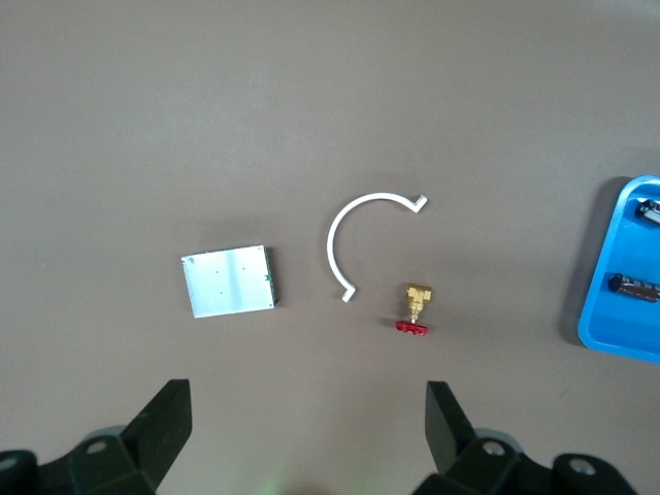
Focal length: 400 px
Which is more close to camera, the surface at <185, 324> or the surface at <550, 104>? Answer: The surface at <550, 104>
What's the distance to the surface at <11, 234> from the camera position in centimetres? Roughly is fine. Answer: 66 cm
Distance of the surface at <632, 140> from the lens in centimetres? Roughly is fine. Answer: 58 cm
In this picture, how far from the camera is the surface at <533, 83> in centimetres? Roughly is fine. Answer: 57 cm
